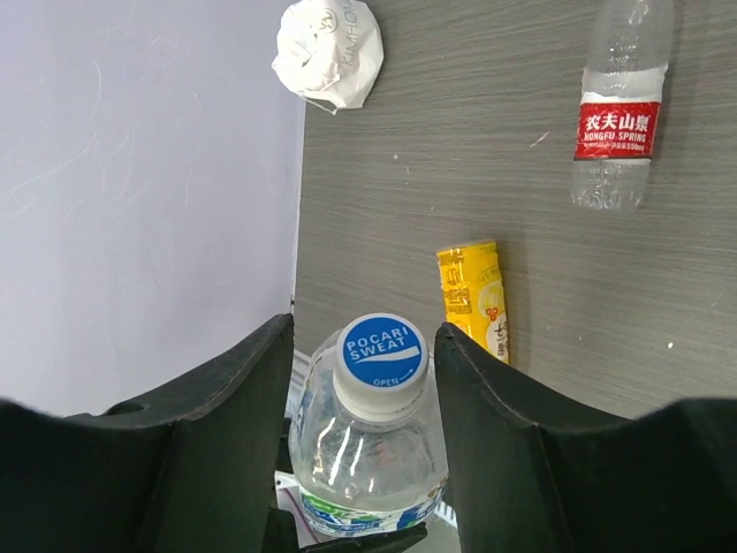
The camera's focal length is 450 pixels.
The real width of the blue-white label at column 382, row 350 is roughly 1 inch.
Of the two, the blue-white label at column 382, row 350 and the red label at column 613, row 129, the farther is the red label.
